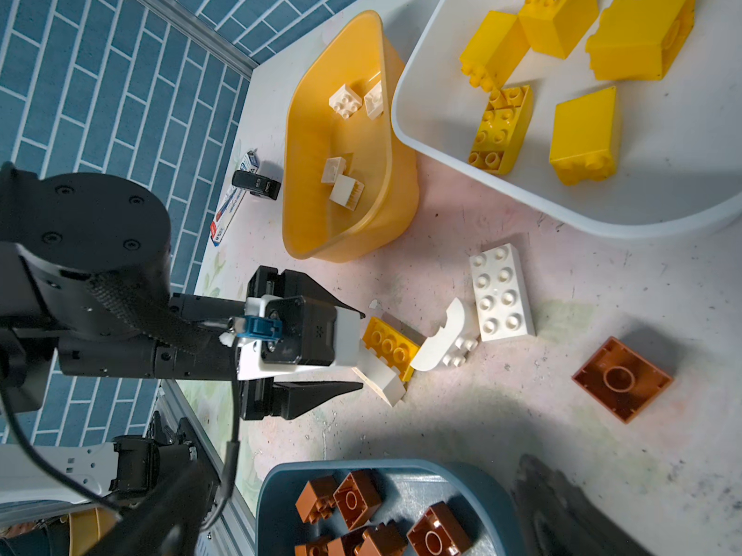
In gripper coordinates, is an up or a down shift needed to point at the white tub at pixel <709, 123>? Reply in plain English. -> In the end effector's frame, pointing straight at the white tub at pixel <709, 123> requires the gripper to move up.
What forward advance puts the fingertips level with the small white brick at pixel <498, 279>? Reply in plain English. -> The fingertips would draw level with the small white brick at pixel <498, 279> after a forward move of 14.7cm.
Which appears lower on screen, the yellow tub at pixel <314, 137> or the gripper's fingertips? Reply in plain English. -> The gripper's fingertips are lower in the 2D image.
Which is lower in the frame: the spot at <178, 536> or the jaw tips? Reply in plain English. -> The spot at <178, 536> is lower in the frame.
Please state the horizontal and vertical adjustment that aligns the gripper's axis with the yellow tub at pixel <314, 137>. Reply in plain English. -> The in-plane displacement from the gripper axis to the yellow tub at pixel <314, 137> amounts to 4.9cm to the left and 7.1cm up.
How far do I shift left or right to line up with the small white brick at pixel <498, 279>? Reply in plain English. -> The lateral shift required before the jaws line up with the small white brick at pixel <498, 279> is 10.7cm to the right.
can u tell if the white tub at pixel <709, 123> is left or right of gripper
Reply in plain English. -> Relative to my fingers, the white tub at pixel <709, 123> is on my right.
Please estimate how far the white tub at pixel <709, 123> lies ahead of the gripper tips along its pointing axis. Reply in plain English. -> For the fingertips to be even with the white tub at pixel <709, 123>, the arm must advance 13.9cm.
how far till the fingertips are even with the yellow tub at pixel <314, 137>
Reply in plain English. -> The fingertips would draw level with the yellow tub at pixel <314, 137> after a forward move of 41.4cm.
